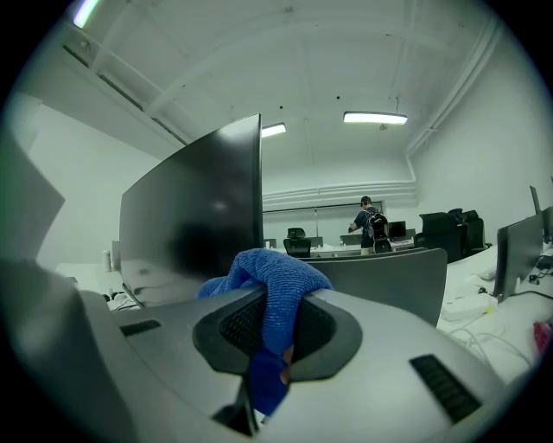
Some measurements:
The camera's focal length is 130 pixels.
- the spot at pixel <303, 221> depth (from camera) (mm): 3394
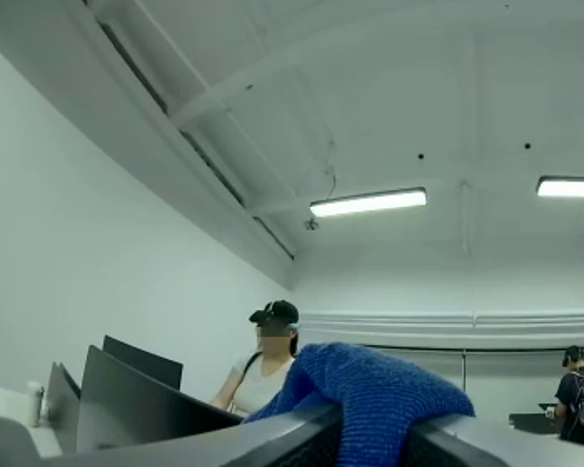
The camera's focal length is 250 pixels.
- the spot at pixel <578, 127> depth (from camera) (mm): 1334
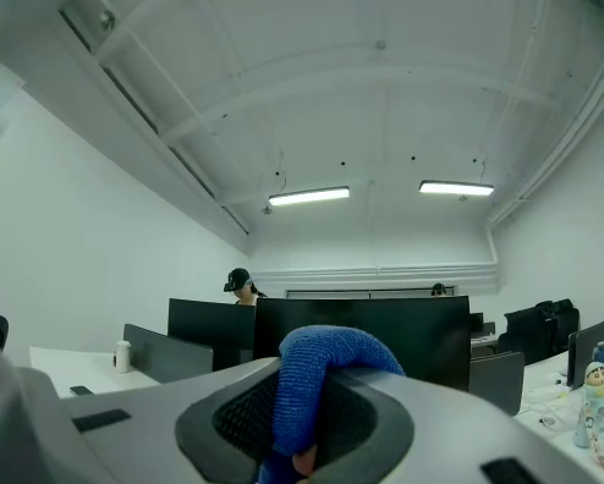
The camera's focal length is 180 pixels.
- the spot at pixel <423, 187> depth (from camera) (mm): 2223
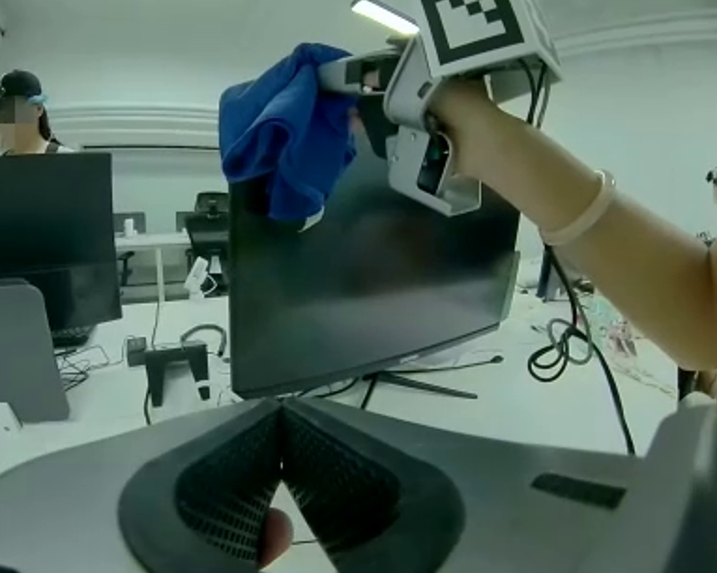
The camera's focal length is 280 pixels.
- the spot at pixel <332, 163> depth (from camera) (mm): 265
